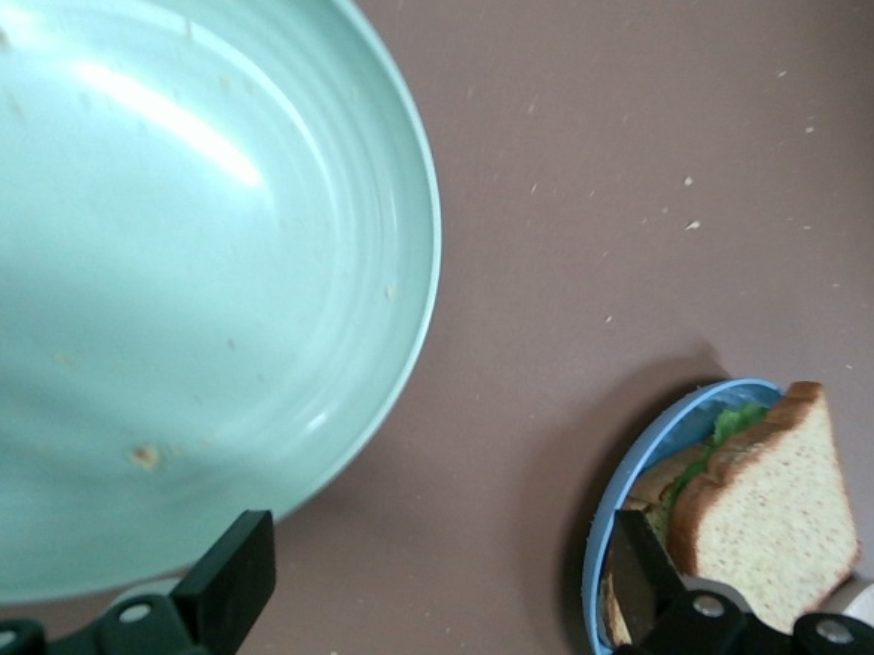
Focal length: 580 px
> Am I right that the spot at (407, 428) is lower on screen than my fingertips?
No
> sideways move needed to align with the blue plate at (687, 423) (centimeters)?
Right by 12.4 centimeters
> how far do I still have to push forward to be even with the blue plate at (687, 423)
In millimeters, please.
About 155 millimeters
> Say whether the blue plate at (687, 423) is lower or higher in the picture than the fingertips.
Higher
